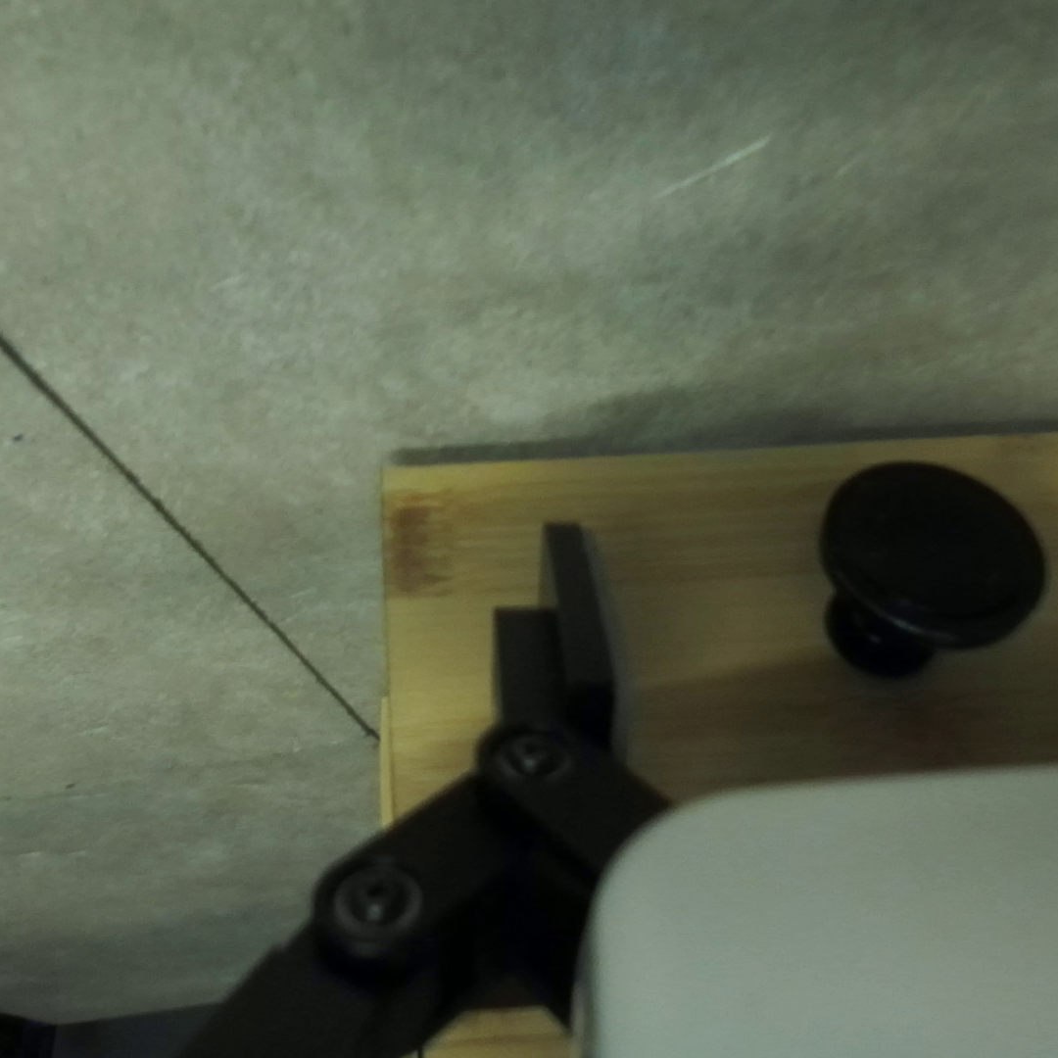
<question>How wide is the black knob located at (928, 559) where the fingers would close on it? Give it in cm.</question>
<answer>3.1 cm</answer>
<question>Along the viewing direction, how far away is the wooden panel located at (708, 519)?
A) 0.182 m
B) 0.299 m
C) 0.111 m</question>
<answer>A)</answer>
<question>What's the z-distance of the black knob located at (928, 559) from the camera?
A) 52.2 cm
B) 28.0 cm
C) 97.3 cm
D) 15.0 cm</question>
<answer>D)</answer>
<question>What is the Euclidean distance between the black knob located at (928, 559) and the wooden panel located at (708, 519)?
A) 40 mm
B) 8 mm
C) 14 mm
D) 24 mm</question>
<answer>A)</answer>
